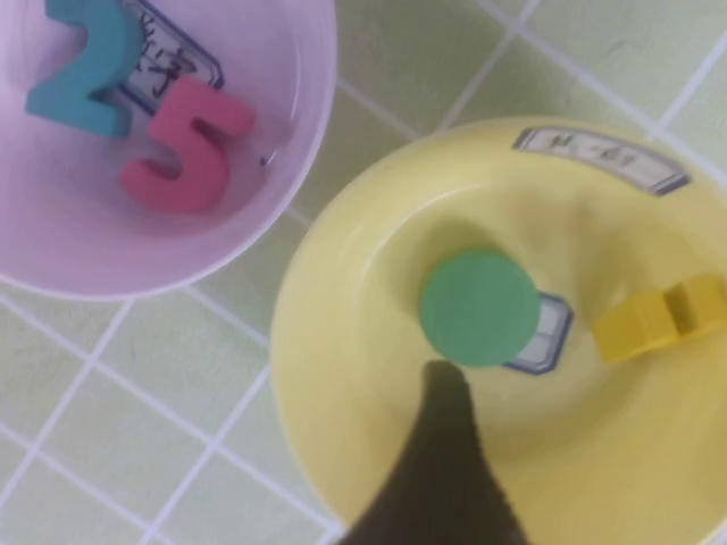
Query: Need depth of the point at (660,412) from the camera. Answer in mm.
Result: 194mm.
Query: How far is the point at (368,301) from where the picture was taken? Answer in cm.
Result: 21.5cm.
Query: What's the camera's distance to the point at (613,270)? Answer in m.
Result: 0.200m.
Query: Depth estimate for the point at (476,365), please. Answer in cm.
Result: 21.1cm.
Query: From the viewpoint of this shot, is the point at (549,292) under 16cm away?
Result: Nope.
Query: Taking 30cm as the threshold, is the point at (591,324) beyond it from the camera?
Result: Nope.
